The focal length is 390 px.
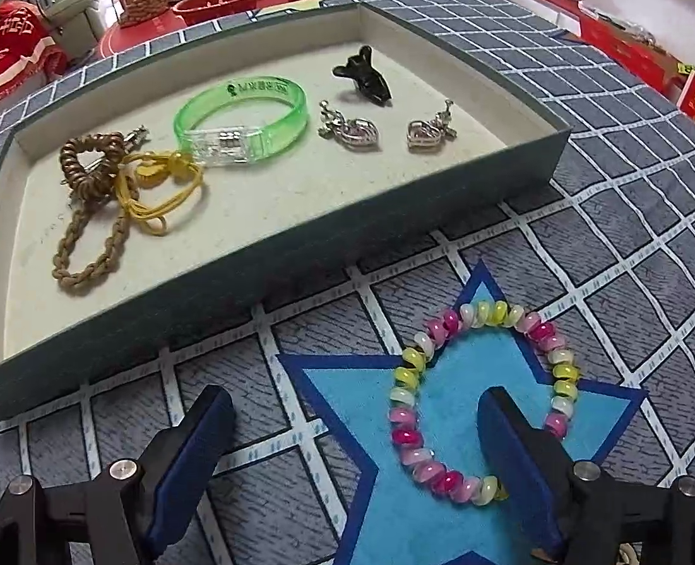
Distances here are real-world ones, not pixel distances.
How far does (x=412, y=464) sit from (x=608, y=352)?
0.291 feet

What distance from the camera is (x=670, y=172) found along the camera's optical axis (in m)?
0.19

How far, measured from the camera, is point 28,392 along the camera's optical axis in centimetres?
10.7

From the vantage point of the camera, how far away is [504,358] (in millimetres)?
126

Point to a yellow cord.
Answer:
(160,191)

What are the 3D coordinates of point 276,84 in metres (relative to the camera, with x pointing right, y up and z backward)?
(-0.042, 0.116, -0.206)

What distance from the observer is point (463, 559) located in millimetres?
90

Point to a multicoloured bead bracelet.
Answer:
[416,362]

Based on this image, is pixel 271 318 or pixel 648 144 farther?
pixel 648 144

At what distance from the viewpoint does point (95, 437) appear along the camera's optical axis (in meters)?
0.11

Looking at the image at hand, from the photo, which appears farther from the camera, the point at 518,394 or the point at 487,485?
the point at 518,394

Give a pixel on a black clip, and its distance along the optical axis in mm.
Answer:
(365, 77), 205 mm

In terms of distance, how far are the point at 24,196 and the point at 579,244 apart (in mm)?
324

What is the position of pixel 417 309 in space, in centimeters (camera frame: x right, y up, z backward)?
(2.5, -1.0, -13.8)

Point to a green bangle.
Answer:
(242, 118)

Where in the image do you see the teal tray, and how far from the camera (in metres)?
(249, 261), 0.117 metres

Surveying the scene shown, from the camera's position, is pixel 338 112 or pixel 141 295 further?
pixel 338 112

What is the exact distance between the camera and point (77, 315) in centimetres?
13.7

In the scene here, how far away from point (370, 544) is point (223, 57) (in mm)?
295

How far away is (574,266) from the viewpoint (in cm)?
14.7

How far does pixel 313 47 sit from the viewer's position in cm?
26.2

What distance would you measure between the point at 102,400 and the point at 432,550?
0.12 metres
